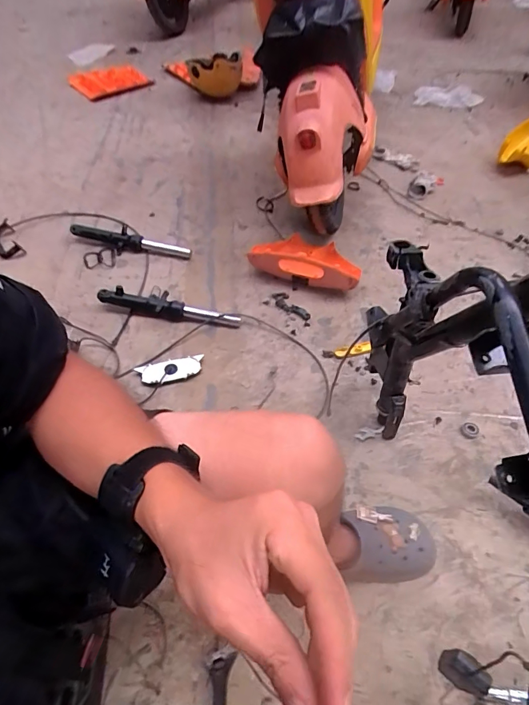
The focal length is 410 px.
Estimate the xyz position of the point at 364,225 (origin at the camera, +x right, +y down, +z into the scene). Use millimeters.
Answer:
(318, -403, 1298)

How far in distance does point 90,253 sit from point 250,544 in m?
1.11

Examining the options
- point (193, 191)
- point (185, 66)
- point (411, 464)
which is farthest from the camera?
point (185, 66)

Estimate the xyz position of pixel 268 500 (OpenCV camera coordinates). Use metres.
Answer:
(0.002, 0.075, 0.207)

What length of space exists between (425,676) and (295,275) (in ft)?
2.79

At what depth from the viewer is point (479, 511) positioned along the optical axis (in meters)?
0.75

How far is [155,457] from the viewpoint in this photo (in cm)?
28.6

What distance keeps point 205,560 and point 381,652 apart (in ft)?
1.91

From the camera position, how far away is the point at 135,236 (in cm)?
115.1

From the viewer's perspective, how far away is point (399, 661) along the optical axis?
2.020 ft

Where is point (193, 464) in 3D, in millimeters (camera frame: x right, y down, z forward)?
(-51, 80, 293)

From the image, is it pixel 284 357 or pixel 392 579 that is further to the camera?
pixel 284 357

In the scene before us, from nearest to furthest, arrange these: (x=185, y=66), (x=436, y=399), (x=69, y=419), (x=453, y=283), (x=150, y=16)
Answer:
(x=69, y=419) → (x=453, y=283) → (x=436, y=399) → (x=185, y=66) → (x=150, y=16)

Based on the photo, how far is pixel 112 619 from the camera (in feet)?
2.12

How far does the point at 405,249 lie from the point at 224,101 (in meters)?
1.46

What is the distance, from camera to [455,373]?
0.96m

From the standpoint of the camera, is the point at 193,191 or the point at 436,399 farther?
the point at 193,191

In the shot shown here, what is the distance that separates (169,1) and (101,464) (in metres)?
2.33

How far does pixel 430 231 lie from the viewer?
1.36 metres

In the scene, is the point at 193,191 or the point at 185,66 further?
the point at 185,66

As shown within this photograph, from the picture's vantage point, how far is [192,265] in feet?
3.81

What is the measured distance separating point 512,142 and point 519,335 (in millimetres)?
1953

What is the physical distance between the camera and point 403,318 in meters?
0.48
